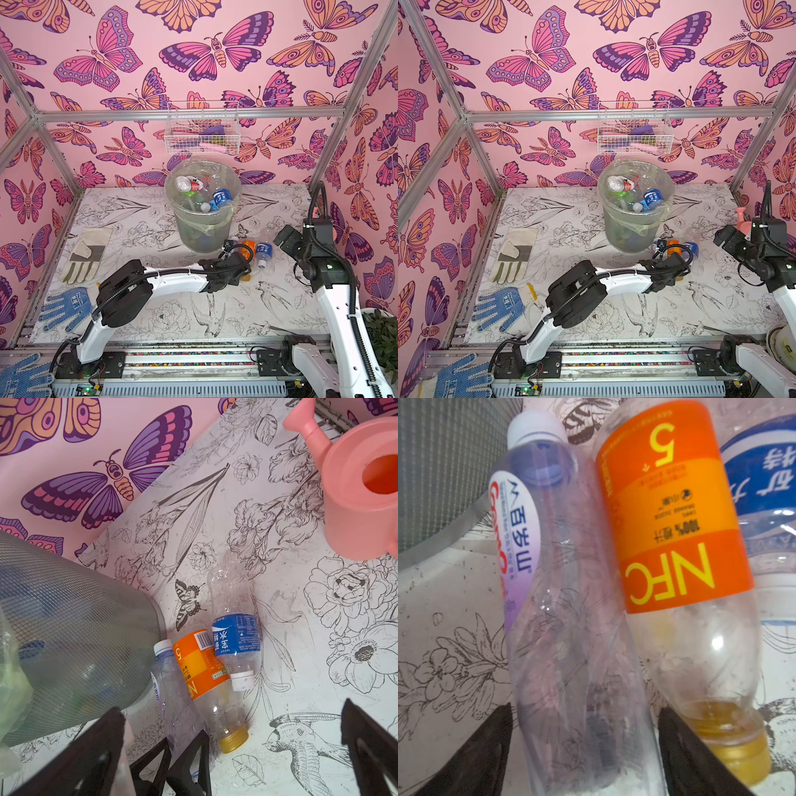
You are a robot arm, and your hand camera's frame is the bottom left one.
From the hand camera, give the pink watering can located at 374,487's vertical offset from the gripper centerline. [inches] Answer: up by 3.0
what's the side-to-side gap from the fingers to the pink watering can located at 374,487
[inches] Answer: right by 5.4
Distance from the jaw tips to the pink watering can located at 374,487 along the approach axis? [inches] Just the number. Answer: 7.0
